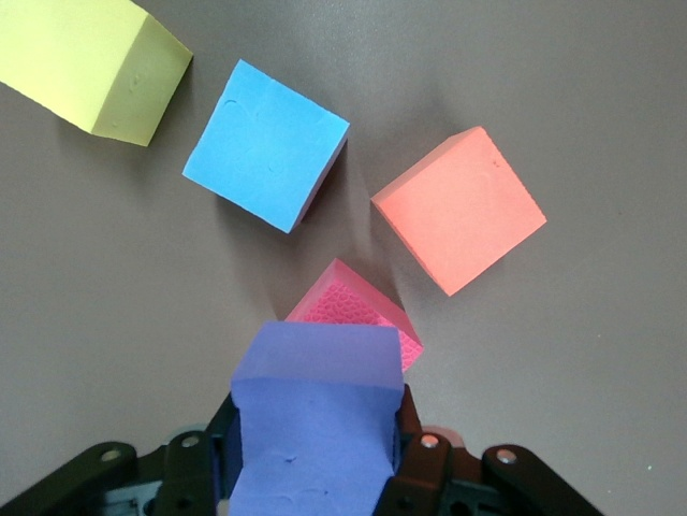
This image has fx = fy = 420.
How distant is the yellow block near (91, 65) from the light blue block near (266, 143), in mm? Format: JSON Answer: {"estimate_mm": 86}
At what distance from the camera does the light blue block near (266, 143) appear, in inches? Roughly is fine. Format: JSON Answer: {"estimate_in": 8}
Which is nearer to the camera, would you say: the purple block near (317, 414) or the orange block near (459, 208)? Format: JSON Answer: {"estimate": "purple block"}
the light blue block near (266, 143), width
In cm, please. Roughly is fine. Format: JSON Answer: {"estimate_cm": 6}
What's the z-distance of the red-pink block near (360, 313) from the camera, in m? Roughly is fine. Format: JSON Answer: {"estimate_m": 0.21}
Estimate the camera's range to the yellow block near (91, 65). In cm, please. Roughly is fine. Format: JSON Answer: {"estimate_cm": 19}
